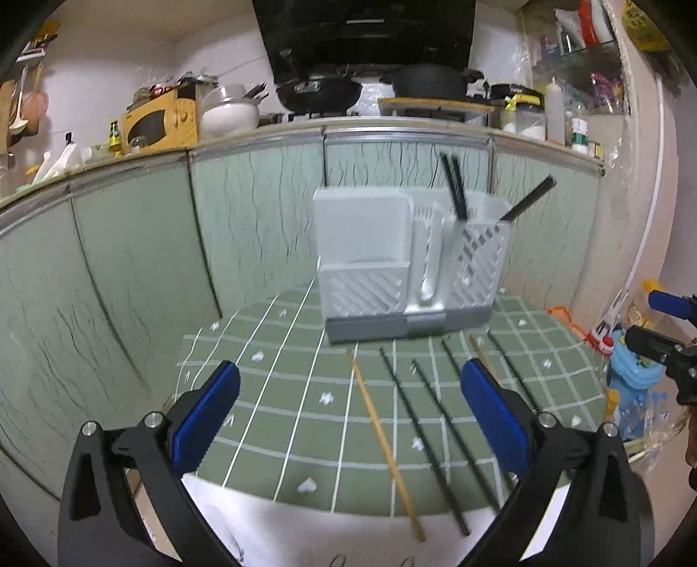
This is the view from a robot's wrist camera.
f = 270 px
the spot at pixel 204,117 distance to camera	24 inches
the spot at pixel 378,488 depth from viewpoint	7 inches
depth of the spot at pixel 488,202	13 inches
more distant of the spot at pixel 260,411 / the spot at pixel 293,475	the spot at pixel 260,411
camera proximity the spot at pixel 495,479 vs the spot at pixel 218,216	the spot at pixel 495,479
